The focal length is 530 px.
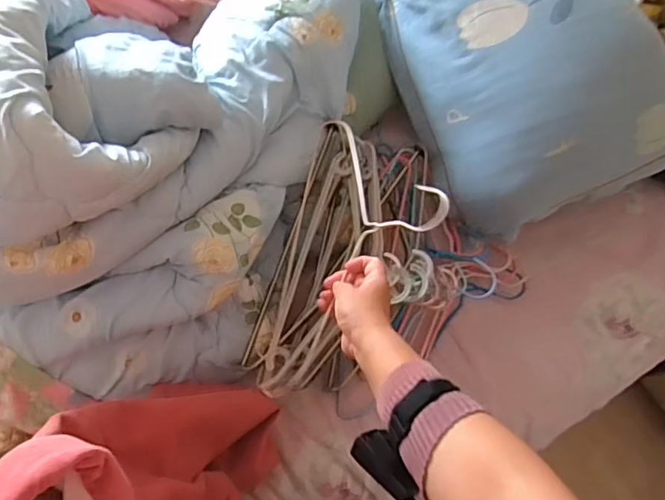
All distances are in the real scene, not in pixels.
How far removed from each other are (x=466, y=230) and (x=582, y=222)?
0.683 ft

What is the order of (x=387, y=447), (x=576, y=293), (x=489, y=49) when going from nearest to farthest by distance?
(x=387, y=447)
(x=489, y=49)
(x=576, y=293)

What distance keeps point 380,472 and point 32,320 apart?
1.652ft

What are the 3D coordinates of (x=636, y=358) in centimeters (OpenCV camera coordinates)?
(52.0, 18.7, 97.0)

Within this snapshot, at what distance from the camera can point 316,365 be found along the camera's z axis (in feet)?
2.63

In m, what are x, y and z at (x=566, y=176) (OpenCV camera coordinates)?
(0.356, -0.113, 0.851)

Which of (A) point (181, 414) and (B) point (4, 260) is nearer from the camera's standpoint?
(B) point (4, 260)

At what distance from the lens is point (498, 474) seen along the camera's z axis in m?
0.40

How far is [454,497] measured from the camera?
41.3 cm

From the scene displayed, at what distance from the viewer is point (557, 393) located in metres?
0.95

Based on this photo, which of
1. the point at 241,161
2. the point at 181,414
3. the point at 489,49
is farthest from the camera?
the point at 489,49

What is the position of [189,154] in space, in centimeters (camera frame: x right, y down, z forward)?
(-19.4, -12.8, 69.3)

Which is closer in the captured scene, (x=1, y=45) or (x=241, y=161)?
(x=1, y=45)

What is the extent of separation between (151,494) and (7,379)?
31.1cm

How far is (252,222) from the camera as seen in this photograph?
29.57 inches

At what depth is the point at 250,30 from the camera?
79.7 centimetres

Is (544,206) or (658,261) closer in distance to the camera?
(544,206)

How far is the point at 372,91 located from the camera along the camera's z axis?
38.91 inches

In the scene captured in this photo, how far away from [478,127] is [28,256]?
2.184ft

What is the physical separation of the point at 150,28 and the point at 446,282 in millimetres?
665

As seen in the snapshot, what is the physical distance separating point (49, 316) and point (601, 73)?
850 millimetres

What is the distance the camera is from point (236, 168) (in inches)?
29.49

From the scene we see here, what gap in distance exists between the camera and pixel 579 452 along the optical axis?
132.3 centimetres
